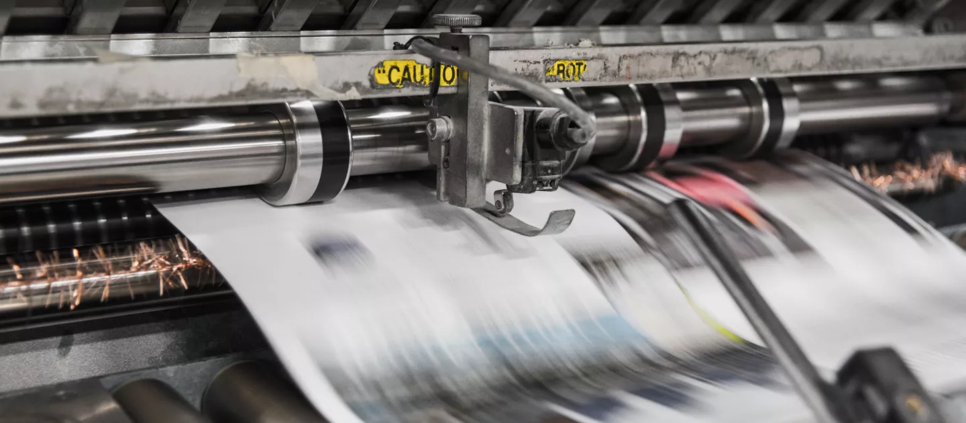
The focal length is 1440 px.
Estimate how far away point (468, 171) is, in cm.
107.0
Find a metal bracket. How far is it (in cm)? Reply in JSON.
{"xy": [494, 145], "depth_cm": 106.4}
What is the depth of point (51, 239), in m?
1.07
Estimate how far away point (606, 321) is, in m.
1.08
